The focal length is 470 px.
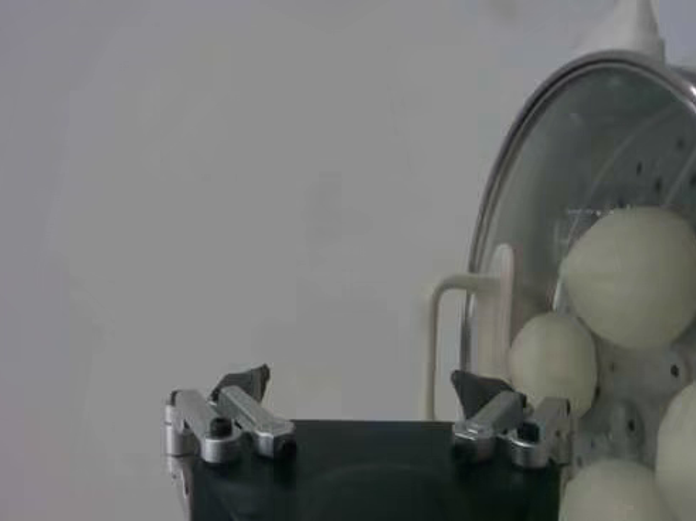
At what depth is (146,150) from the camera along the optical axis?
0.53 m

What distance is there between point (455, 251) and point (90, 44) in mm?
478

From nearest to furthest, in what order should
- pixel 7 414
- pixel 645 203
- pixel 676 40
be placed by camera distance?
pixel 645 203
pixel 676 40
pixel 7 414

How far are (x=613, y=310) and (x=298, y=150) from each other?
1.249 ft

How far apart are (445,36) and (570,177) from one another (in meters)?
0.31

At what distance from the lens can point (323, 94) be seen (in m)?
0.54

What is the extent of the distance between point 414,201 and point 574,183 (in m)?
0.25

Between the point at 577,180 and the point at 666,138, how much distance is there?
0.06 metres

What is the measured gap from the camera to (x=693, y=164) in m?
0.25

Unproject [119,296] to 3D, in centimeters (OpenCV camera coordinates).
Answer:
(-26.5, 4.2, 53.5)

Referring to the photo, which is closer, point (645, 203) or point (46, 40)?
point (645, 203)

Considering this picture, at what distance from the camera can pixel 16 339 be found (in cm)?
53.9

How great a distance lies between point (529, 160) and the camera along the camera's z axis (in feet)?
1.01

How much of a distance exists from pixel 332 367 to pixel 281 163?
24.5 cm

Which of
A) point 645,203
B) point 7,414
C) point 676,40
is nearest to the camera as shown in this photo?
point 645,203

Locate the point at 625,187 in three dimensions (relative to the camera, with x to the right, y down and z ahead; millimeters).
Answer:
(174, -46, 292)

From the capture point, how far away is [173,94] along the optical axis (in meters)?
0.53

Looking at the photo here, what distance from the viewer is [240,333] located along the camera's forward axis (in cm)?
54.8

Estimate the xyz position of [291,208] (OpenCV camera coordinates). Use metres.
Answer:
(-0.066, -0.060, 0.542)

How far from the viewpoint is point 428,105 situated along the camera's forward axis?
546 millimetres

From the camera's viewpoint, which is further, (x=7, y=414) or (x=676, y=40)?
(x=7, y=414)

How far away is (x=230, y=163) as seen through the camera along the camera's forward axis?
533mm
